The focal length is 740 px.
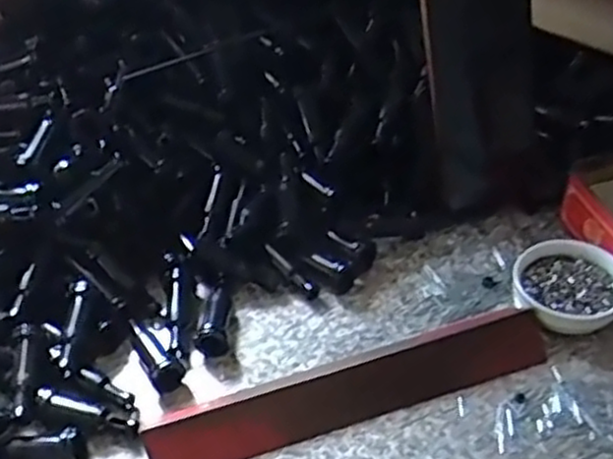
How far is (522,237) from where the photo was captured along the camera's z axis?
0.57 m

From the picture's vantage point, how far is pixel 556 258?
52.8 cm

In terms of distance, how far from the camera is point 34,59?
58.5 centimetres

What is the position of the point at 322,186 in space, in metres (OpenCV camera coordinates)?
(0.010, -0.029, 0.562)

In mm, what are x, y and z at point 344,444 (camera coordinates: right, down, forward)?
(23, 134, 443)

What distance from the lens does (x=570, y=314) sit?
490 mm

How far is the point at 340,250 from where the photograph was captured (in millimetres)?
560

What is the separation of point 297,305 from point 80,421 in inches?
6.82

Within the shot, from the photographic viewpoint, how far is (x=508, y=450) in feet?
1.43

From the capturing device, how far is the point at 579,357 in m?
0.49

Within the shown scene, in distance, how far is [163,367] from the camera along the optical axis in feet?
1.55

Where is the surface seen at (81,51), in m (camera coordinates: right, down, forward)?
(-0.183, -0.140, 0.610)

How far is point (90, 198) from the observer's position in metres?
0.53

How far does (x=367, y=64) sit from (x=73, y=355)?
329 mm
